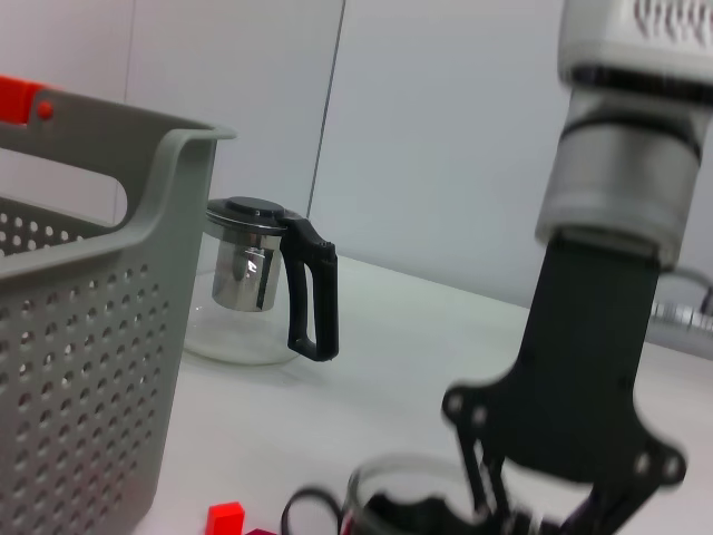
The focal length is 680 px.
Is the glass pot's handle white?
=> No, it's black.
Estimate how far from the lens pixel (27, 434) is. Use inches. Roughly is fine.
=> 9
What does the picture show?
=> A robot gripper reaches over a white table holding a grey perforated basket, a glass pot with a black handle and lid, and a small red block.
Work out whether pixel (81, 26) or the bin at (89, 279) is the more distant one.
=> pixel (81, 26)
